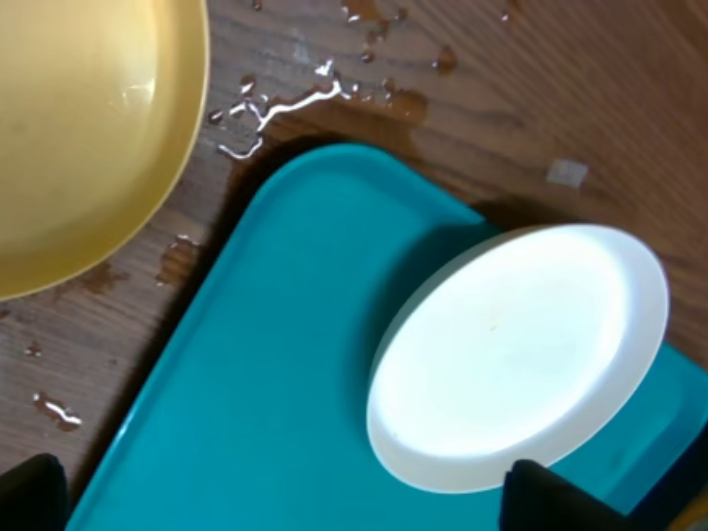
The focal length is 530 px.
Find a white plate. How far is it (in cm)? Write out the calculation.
Location: (518, 347)
Edge pixels: (373, 448), (656, 259)
Apparent span = √((656 − 373)² + (448 − 259)²) = 340 px
Actual span ≈ 19.0 cm
Distance = focal length × actual span ÷ apparent span = 530 × 19.0 ÷ 340 = 29.6 cm
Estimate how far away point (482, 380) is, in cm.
32.8
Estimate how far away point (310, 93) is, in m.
0.23
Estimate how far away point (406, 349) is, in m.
0.30
